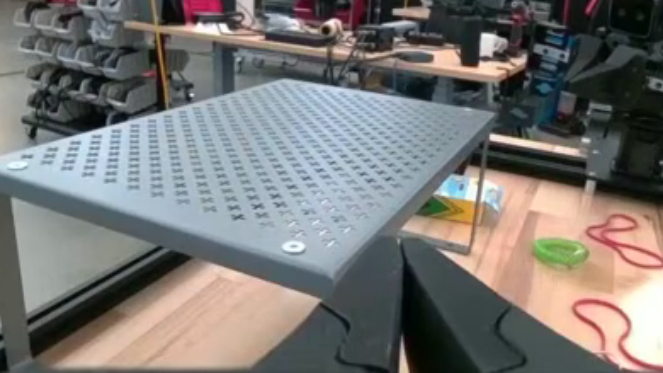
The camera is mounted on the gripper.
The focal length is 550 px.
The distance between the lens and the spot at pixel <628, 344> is 0.40 m.
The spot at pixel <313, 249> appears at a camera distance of 0.23 m.
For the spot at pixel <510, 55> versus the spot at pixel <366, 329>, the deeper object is the spot at pixel <510, 55>.
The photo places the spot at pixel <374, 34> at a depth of 2.21 m.
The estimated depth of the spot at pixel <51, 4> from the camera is 3.06 m.
